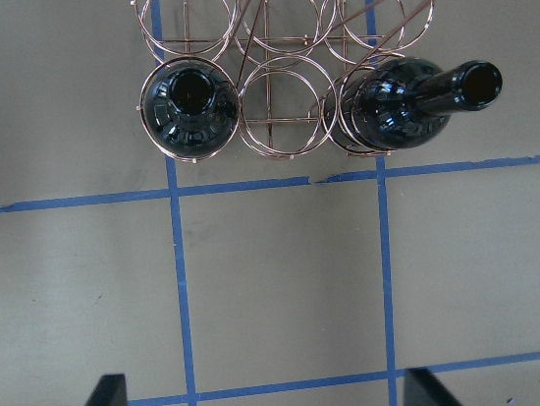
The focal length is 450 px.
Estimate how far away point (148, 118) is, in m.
0.350
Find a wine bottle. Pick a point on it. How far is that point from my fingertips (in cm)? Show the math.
Where the fingertips would meet: at (262, 381), depth ≈ 16.0 cm
Wine bottle: at (404, 100), depth ≈ 33.3 cm
Forward = object depth - fingertip depth = 33.3 - 16.0 = 17.3 cm
Right of the fingertips ≈ 11.5 cm
Down from the fingertips ≈ -14.0 cm
Straight-line distance = √(forward² + right² + down²) = √(17.3² + 11.5² + (-14.0)²) = 25.1 cm
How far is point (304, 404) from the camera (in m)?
0.538
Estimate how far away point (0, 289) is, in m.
0.504
